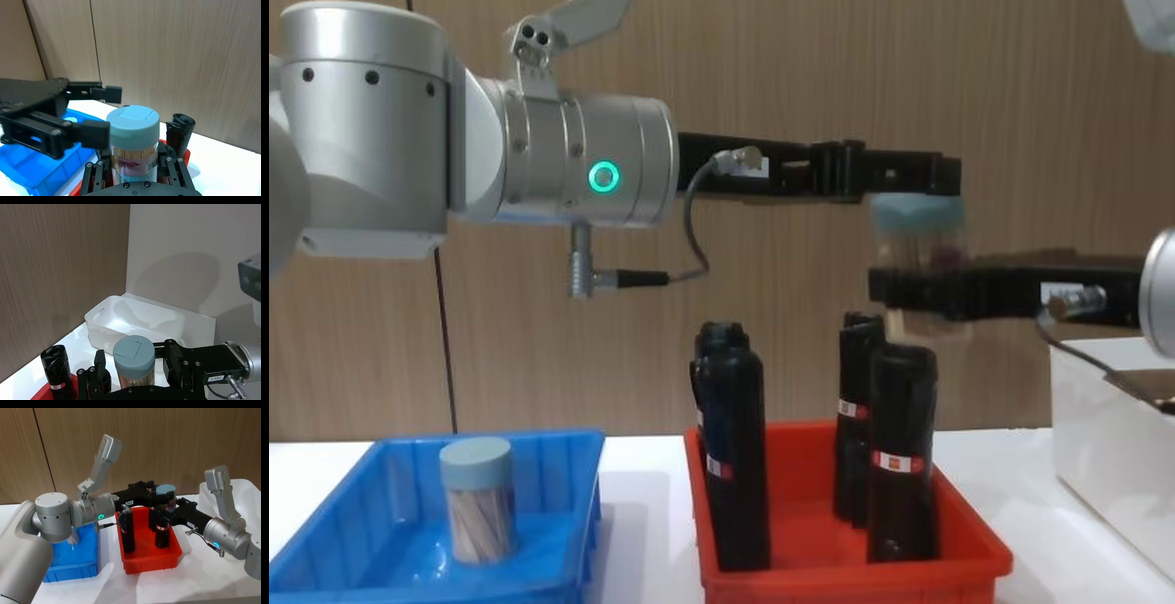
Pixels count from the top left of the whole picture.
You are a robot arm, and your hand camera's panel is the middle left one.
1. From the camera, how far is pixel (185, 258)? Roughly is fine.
~72 centimetres
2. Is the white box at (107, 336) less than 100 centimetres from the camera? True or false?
True
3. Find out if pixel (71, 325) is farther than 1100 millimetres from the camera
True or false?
False
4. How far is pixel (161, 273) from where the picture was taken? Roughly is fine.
~80 centimetres
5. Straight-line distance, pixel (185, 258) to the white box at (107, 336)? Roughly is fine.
~49 centimetres
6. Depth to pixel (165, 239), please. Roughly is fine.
~72 centimetres
